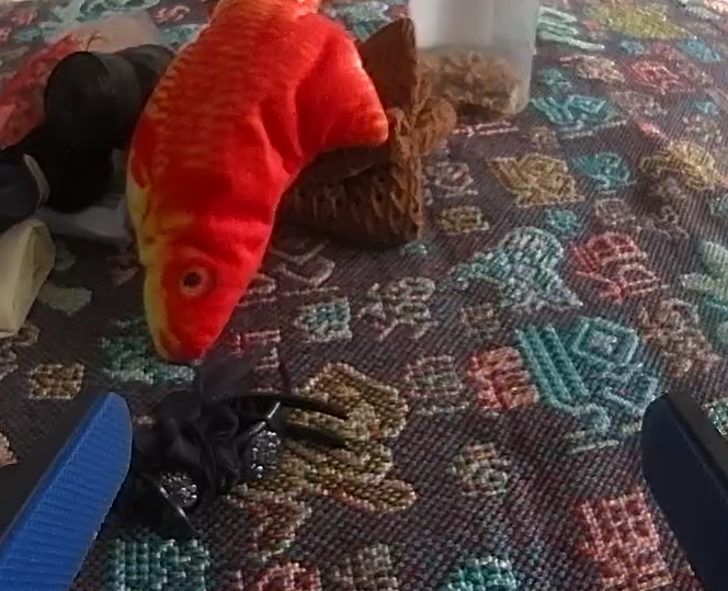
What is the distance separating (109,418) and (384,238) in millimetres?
223

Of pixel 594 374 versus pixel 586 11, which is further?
pixel 586 11

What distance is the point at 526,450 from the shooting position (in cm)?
23.9

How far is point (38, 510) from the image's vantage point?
0.08 m

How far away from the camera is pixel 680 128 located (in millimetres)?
412

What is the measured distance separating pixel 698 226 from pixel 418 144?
0.16 meters

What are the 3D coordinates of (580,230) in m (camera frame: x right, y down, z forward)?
(0.111, -0.032, 0.337)

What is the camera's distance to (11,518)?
0.251 feet

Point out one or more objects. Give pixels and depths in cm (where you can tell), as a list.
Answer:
- orange plush fish (252, 129): 26.3 cm
- black-lidded clear jar (477, 14)
- small black fabric flower (214, 453): 21.3 cm

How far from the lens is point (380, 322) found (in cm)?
28.6

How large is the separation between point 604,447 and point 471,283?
0.10 metres

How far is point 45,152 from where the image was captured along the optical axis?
0.29 metres

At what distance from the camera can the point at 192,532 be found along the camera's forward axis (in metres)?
0.21

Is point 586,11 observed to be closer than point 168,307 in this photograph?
No

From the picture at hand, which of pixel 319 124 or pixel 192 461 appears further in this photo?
pixel 319 124

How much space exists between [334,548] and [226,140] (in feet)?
0.52

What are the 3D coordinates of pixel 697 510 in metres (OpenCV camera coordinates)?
(0.050, 0.034, 0.090)

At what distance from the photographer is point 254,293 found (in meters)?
0.30
